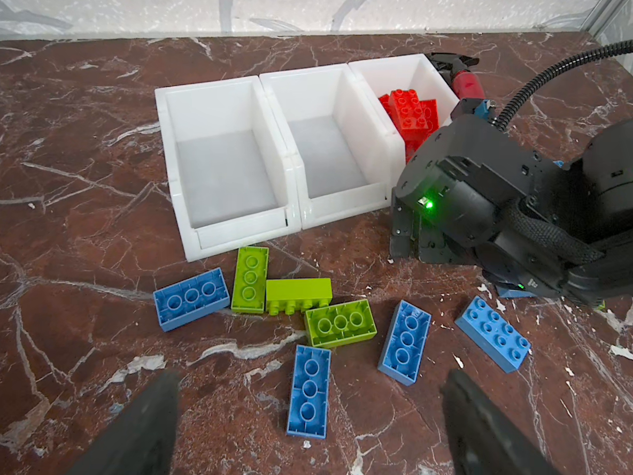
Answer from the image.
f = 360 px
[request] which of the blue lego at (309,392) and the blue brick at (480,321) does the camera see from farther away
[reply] the blue brick
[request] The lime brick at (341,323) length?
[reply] 6.5 cm
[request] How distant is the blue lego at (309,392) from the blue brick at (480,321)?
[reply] 18.6 cm
